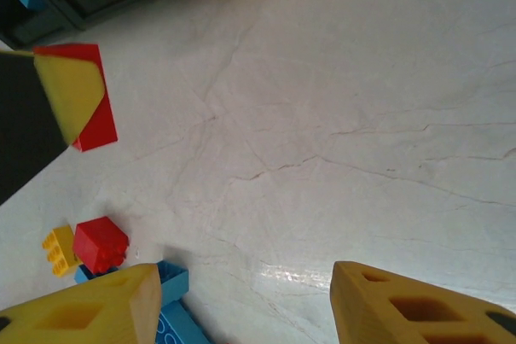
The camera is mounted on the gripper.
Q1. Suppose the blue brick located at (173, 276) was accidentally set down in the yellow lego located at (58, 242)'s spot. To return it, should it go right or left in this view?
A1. right

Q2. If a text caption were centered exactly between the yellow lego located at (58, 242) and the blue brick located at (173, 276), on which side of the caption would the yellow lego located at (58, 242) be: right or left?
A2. left

